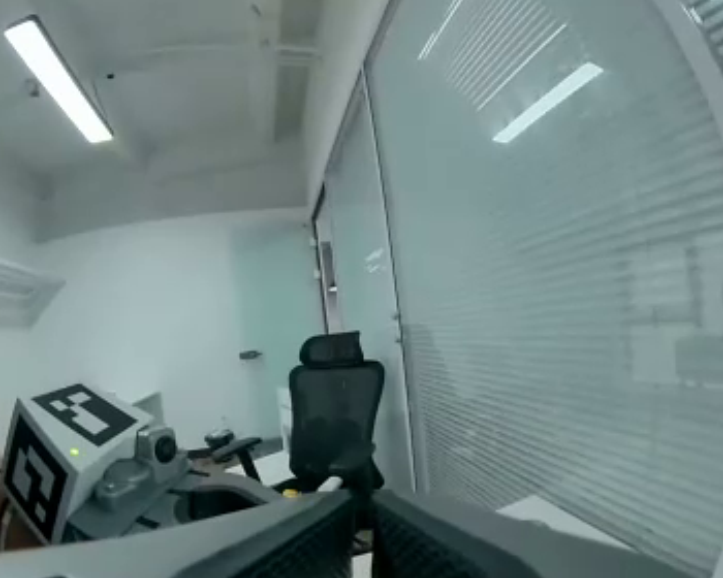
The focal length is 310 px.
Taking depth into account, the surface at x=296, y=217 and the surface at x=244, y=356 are 149 centimetres apart.
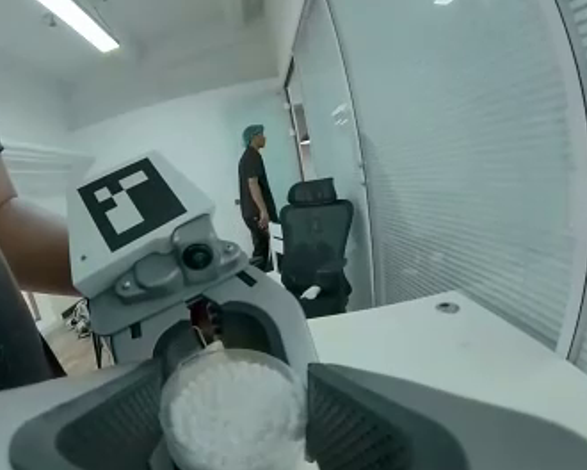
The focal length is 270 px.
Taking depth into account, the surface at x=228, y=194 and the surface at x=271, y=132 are 93 centimetres apart.
